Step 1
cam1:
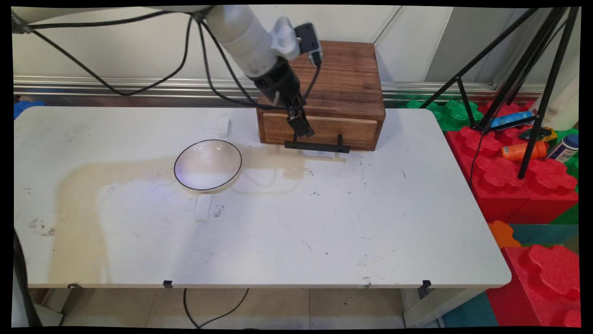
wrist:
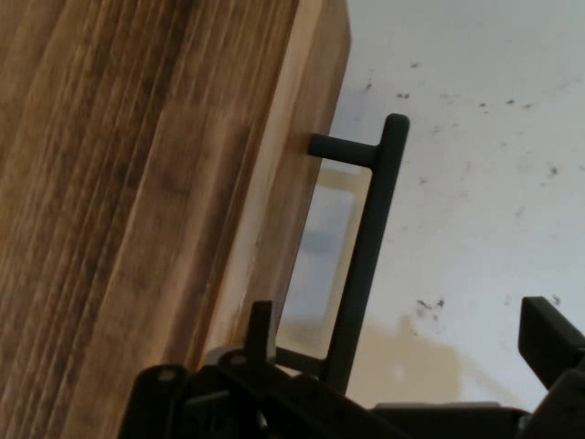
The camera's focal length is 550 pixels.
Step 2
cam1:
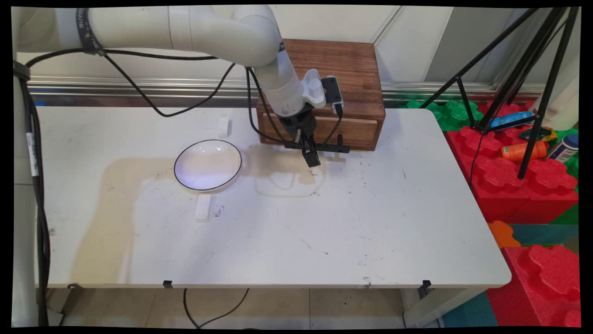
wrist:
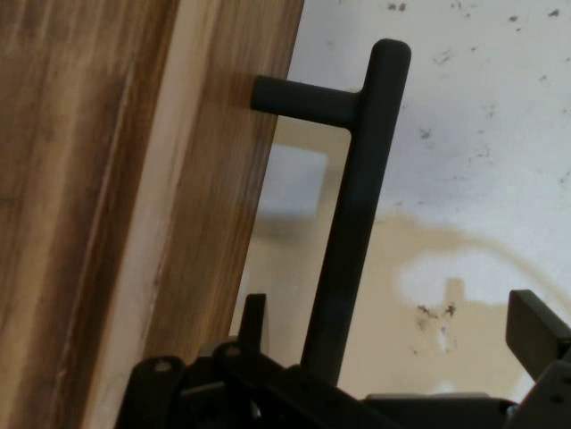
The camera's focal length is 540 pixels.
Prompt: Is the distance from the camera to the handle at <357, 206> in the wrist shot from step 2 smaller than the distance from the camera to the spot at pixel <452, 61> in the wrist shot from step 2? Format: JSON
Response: {"answer": true}

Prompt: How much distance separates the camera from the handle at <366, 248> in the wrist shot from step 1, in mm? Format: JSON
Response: {"answer_mm": 312}

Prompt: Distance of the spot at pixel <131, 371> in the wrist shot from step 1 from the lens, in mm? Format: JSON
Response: {"answer_mm": 253}

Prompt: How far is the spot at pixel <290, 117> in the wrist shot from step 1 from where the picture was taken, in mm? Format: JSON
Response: {"answer_mm": 285}

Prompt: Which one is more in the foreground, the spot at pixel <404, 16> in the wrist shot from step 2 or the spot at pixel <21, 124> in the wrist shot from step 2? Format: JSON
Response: {"answer": "spot at pixel <21, 124> in the wrist shot from step 2"}

